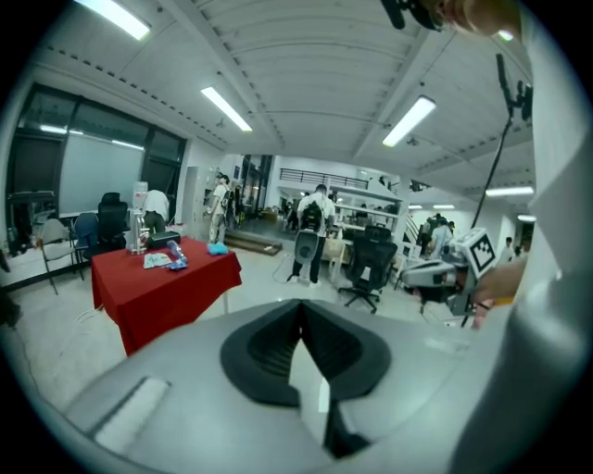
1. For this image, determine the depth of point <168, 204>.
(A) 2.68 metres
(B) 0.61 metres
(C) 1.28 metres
(A)
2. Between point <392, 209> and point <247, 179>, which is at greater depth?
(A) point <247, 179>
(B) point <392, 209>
(A)
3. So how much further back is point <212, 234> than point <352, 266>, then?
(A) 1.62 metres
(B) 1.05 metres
(B)
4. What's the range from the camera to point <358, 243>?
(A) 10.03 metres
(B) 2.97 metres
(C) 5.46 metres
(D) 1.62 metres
(D)
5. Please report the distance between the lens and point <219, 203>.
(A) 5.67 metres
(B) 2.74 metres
(B)
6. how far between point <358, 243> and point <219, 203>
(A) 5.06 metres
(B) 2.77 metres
(B)
